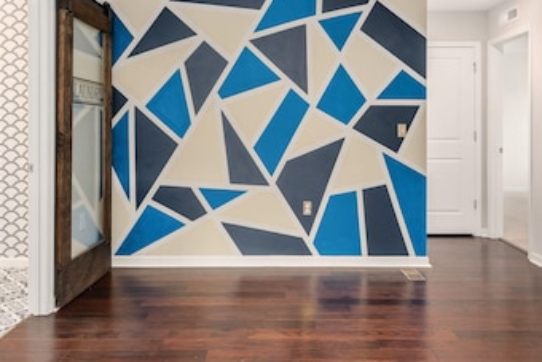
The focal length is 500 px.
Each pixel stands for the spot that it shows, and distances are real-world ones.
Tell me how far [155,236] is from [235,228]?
27.3 inches

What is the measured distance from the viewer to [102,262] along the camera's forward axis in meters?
4.18

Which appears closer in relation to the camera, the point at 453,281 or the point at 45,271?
the point at 45,271

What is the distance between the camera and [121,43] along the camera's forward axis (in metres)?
4.26

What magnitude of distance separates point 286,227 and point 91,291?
1624 mm

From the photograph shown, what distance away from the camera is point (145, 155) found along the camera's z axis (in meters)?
4.36

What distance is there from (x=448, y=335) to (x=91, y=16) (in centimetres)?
331

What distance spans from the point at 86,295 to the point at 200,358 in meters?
1.38

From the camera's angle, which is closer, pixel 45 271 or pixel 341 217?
pixel 45 271

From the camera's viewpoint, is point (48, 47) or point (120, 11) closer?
point (48, 47)

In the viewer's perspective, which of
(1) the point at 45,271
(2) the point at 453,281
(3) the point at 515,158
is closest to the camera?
(1) the point at 45,271

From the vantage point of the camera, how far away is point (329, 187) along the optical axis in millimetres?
4366

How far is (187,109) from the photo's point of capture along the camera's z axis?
4302 millimetres

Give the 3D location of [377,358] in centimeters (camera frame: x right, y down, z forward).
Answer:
(55, 90, 271)

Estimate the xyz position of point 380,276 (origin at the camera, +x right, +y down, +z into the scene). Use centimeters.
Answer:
(88, 75, 414)

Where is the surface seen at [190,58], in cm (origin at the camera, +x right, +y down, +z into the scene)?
(-70, -107, 426)

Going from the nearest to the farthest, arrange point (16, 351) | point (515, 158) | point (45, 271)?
point (16, 351)
point (45, 271)
point (515, 158)

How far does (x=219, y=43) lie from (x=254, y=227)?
162 cm

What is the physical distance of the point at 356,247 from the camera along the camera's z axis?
174 inches

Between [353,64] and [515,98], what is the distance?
707 centimetres

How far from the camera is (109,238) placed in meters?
4.33

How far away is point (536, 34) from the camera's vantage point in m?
4.29

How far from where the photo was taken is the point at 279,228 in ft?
14.5
